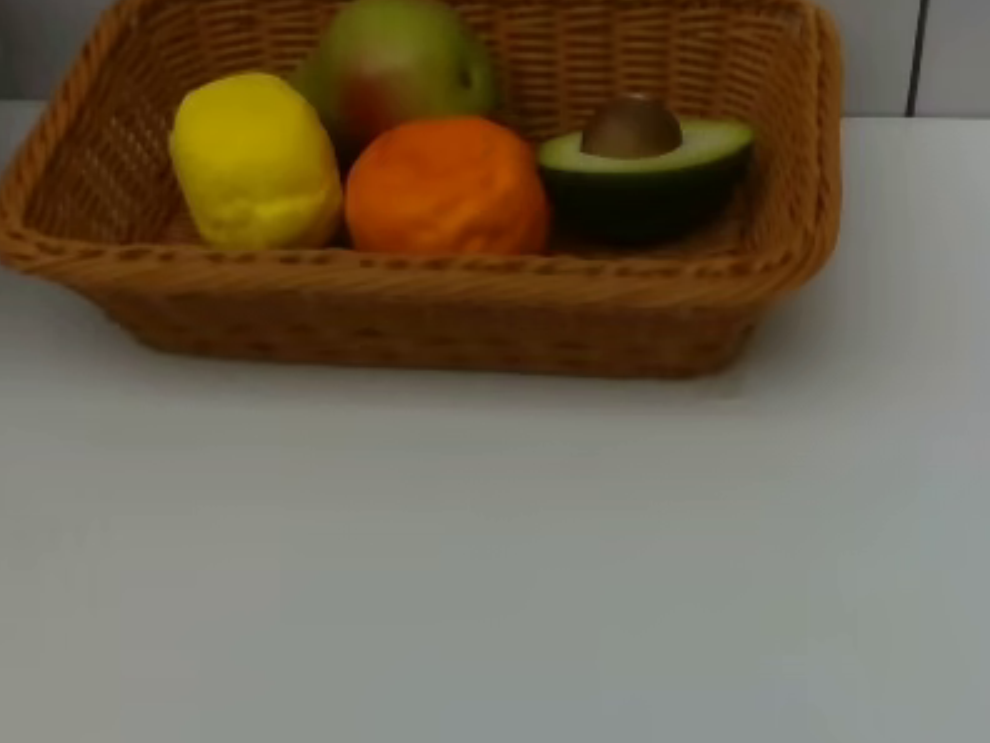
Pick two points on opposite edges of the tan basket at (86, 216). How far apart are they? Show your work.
Actual size ≈ 29.4 cm
Edges: (12, 169), (839, 184)
Size in pixels = √((839 − 12)² + (184 − 169)²) = 827 px
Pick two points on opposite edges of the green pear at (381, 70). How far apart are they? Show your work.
Actual size ≈ 7.0 cm
Edges: (307, 97), (477, 37)
Size in pixels = √((477 − 307)² + (97 − 37)²) = 180 px
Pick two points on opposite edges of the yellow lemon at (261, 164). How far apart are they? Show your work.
Actual size ≈ 5.7 cm
Edges: (180, 182), (331, 149)
Size in pixels = √((331 − 180)² + (182 − 149)²) = 155 px
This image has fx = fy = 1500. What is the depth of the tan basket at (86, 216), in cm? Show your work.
Depth = focal length × actual size ÷ size in pixels = 1500 × 29.4 ÷ 827 = 53.3 cm
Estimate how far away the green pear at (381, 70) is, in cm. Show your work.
Depth = focal length × actual size ÷ size in pixels = 1500 × 7.0 ÷ 180 = 58.3 cm
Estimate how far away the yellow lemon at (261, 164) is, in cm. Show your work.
Depth = focal length × actual size ÷ size in pixels = 1500 × 5.7 ÷ 155 = 55.2 cm
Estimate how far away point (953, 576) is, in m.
0.49
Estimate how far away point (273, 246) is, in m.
0.56
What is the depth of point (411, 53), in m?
0.57
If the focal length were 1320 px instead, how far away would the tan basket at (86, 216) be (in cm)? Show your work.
Depth = focal length × actual size ÷ size in pixels = 1320 × 29.4 ÷ 827 = 46.9 cm
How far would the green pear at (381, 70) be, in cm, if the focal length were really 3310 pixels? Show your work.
Depth = focal length × actual size ÷ size in pixels = 3310 × 7.0 ÷ 180 = 128.7 cm
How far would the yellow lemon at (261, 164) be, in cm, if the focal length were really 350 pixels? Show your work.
Depth = focal length × actual size ÷ size in pixels = 350 × 5.7 ÷ 155 = 12.9 cm
